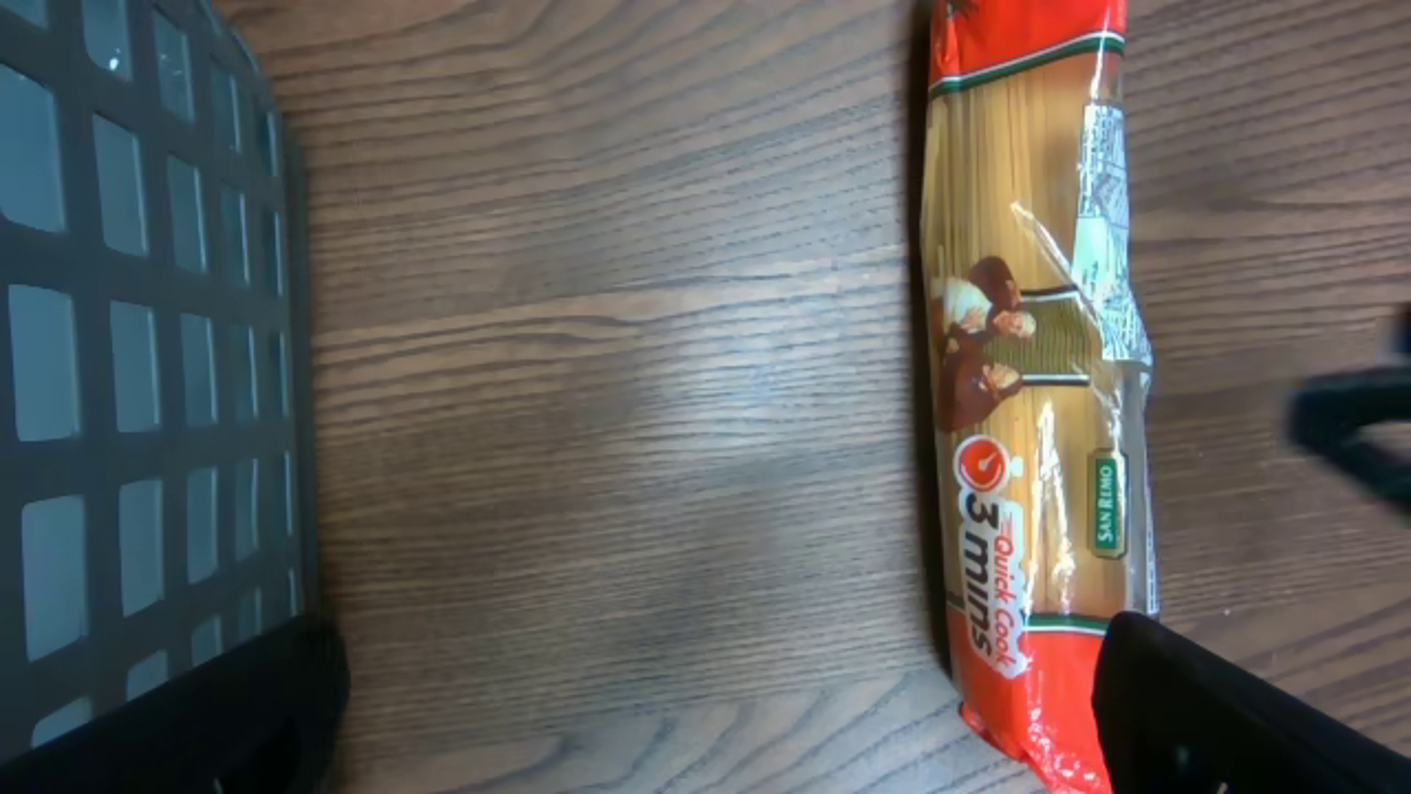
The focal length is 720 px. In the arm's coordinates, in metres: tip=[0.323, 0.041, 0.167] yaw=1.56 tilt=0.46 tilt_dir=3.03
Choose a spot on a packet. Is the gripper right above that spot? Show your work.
Packet: pixel (1037, 398)
Where the gripper would land: (683, 491)
Offset right in the picture ~ 0.111 m
Offset up in the picture ~ 0.036 m
Picture right, in the arm's axes = (cos(yaw), sin(yaw)) = (cos(1.56), sin(1.56)) = (0.011, 1.000)
Picture up, in the arm's axes = (-sin(yaw), cos(yaw)) = (-1.000, 0.011)
Move = offset right * picture right + offset up * picture up = 0.111 * (0.011, 1.000) + 0.036 * (-1.000, 0.011) = (-0.035, 0.111) m
Goal = tip + move = (0.323, 0.041) + (-0.035, 0.111) = (0.288, 0.152) m
Distance to move = sqrt((-0.035)**2 + 0.111**2) = 0.116 m
Lined up (within 0.02 m)? 0.116 >= 0.02, so no
